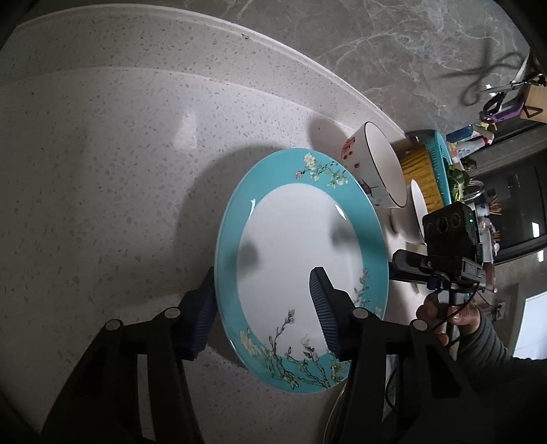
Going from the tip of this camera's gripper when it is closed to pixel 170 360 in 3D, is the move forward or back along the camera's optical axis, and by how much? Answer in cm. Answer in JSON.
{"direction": "back", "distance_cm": 7.9}

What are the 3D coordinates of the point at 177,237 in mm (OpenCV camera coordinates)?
(-63, 11, 139)

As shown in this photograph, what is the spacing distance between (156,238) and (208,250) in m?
0.040

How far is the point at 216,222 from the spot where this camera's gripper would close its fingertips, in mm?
60

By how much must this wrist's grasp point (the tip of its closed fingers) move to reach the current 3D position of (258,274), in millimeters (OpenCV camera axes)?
(-7, 6, 28)

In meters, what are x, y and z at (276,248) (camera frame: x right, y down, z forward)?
(0.007, 0.023, 0.175)

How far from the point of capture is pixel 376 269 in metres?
0.224

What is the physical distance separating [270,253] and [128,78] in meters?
0.211

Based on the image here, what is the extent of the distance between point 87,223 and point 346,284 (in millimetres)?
249

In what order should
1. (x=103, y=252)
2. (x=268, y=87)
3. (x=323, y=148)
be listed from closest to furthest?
(x=103, y=252) → (x=268, y=87) → (x=323, y=148)

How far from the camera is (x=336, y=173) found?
0.711 ft

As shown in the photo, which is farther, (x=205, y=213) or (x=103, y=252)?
(x=205, y=213)

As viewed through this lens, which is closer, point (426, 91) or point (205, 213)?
point (205, 213)

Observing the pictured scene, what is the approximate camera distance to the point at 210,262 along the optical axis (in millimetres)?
150

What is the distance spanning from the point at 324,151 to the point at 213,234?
203 millimetres

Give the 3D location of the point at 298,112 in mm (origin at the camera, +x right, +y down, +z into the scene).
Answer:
(43, -154, 270)

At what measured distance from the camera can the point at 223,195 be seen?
169 mm

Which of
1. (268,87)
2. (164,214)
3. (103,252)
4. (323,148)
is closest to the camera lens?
(103,252)

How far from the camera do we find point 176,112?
15.7 cm

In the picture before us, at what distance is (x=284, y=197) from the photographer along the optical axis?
0.192m

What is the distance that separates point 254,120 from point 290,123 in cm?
5.9

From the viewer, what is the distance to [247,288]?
0.149 metres

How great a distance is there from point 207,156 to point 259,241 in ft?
0.275

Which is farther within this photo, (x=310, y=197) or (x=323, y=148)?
(x=323, y=148)

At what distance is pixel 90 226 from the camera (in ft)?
0.334

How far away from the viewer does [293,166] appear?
0.610ft

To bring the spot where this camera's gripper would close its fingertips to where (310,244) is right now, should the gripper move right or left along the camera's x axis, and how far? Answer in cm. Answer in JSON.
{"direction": "right", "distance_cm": 4.1}
